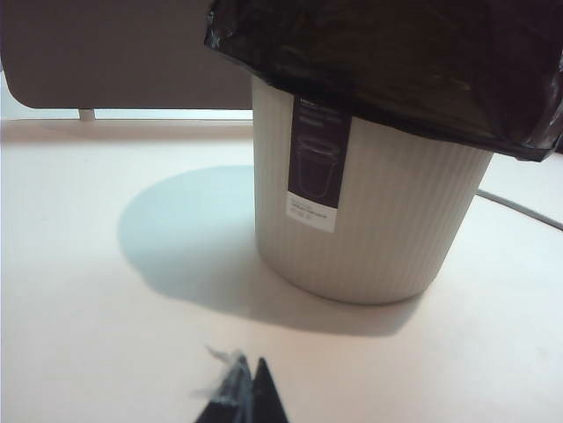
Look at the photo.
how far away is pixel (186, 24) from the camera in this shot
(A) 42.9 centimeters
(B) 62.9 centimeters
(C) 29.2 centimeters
(B) 62.9 centimeters
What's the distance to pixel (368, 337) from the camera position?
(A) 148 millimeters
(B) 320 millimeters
(B) 320 millimeters
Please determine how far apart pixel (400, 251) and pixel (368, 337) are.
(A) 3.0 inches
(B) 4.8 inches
(A) 3.0 inches
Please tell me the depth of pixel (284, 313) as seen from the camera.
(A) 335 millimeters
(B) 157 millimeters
(A) 335 millimeters
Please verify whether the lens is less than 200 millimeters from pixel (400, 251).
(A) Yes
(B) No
(B) No
